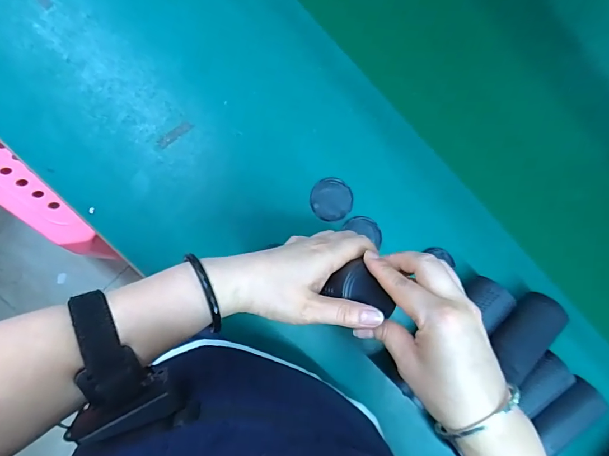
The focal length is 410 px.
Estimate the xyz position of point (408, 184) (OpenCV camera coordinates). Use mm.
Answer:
(127, -53, 503)

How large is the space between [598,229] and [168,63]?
1189mm

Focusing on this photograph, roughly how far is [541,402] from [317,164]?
0.38 meters

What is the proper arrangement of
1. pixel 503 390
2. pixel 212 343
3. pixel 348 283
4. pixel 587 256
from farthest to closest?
pixel 587 256, pixel 212 343, pixel 348 283, pixel 503 390

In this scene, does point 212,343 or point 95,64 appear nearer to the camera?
point 212,343

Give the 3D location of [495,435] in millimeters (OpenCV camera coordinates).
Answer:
(119, 129, 257)

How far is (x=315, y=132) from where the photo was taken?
485 mm

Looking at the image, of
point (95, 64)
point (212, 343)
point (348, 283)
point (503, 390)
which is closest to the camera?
point (503, 390)

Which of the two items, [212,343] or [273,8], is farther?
[273,8]

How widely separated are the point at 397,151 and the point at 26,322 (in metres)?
0.40

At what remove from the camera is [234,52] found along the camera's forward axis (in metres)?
0.47

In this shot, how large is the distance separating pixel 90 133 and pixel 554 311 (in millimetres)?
565

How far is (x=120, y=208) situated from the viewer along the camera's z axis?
45.8 centimetres

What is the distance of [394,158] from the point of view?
0.50 meters

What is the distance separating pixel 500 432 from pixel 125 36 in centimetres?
51.4

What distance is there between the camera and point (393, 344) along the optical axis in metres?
0.30

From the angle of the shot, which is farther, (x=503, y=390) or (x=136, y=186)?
(x=136, y=186)

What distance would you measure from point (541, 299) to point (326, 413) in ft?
1.05

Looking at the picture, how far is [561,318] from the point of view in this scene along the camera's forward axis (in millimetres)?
483

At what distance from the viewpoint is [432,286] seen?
11.29 inches

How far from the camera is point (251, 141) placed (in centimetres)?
47.9

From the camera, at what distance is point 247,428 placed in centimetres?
27.6

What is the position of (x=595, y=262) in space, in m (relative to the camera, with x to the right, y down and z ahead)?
(0.797, 0.094, 1.129)
